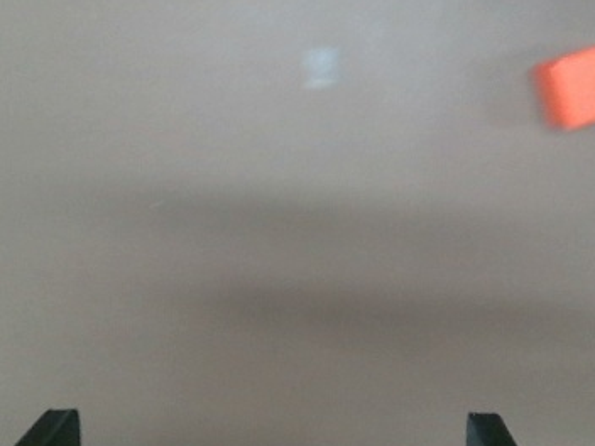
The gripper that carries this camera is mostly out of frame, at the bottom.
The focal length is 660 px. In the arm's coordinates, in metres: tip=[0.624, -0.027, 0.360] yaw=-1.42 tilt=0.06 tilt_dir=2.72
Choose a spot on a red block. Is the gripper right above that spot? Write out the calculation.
Red block: pixel (587, 87)
Going straight down, the gripper lands at: (319, 192)
Gap right in the picture ~ 0.200 m
Gap up in the picture ~ 0.080 m
Picture right, in the arm's axes = (cos(yaw), sin(yaw)) = (cos(-1.42), sin(-1.42)) = (0.150, -0.989)
Picture up, in the arm's axes = (-sin(yaw), cos(yaw)) = (0.989, 0.150)
Move = gap right * picture right + gap up * picture up = 0.200 * (0.150, -0.989) + 0.080 * (0.989, 0.150) = (0.109, -0.186) m
Target = tip + move = (0.624, -0.027) + (0.109, -0.186) = (0.733, -0.213) m
Length of the move = sqrt(0.109**2 + (-0.186)**2) = 0.216 m
Lined up (within 0.02 m)? 0.216 >= 0.02, so no
